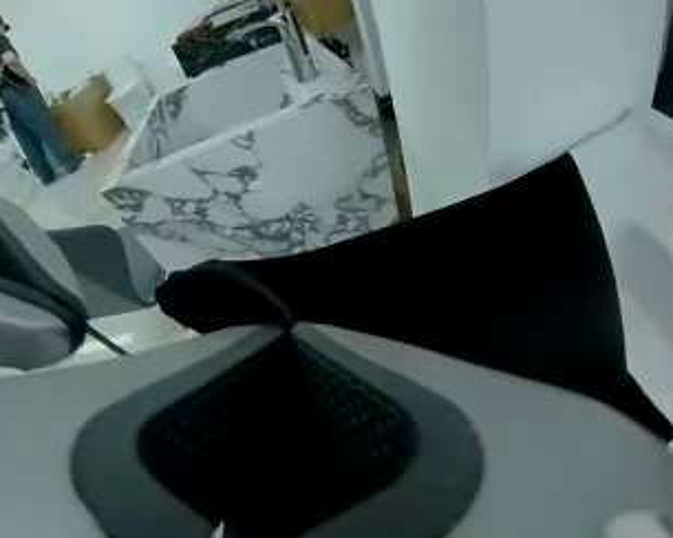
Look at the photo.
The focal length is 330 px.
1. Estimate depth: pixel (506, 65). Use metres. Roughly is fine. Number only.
0.20
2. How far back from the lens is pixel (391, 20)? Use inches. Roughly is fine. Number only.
12
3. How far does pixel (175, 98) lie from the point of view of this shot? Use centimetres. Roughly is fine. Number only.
73
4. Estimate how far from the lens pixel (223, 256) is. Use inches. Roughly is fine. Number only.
24
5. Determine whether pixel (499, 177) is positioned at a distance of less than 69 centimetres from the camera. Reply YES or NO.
YES
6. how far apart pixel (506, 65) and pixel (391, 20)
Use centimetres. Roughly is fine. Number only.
17
